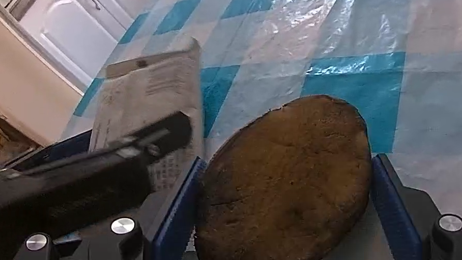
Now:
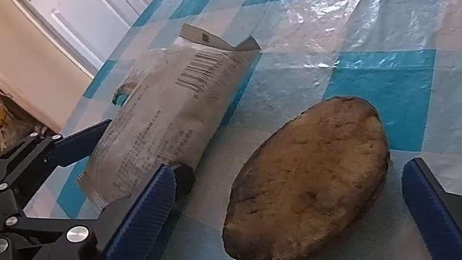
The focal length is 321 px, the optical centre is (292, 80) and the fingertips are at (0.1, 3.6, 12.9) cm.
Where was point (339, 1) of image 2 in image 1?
[312, 9]
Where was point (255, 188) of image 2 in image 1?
[230, 191]
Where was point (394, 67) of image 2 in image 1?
[365, 70]
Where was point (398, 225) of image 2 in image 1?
[374, 228]
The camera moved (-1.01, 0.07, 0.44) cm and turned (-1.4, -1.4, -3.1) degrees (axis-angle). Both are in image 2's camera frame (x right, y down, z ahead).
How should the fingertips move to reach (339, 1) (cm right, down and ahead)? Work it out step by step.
In image 1: (312, 9)
Lens distortion: small
With the camera's turn undone = (312, 9) rotated by (1.4, 1.4, 3.1) degrees = (324, 2)
Parallax in x = 324 - 339 = -15 px
Pixels from centre = 324 - 292 = 32 px
Depth = (focal length × move right - pixels from centre × move ahead) / parallax = (321 × (-1.01) - 32 × 0.44) / (-15) = (-324.21 - 14.08) / (-15) = -338.29 / (-15) = 22.6 cm
Right of the camera ≈ 3.4 cm
Down from the camera ≈ -5.7 cm
From the fingertips = (right, down, depth) - fingertips = (3.4, -5.7, 22.6) - (0.1, 3.6, 12.9) = (3.3, -9.3, 9.7) cm
Between the fingers? no
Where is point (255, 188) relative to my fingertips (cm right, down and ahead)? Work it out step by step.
In image 1: (230, 191)
Lens distortion: too large to triangulate
Estimated depth ≈ 11.9 cm
Right of the camera ≈ -1.4 cm
Down from the camera ≈ 4.2 cm
From the fingertips = (right, down, depth) - fingertips = (-1.4, 4.2, 11.9) - (0.1, 3.6, 12.9) = (-1.5, 0.6, -1.0) cm
Between the fingers? yes
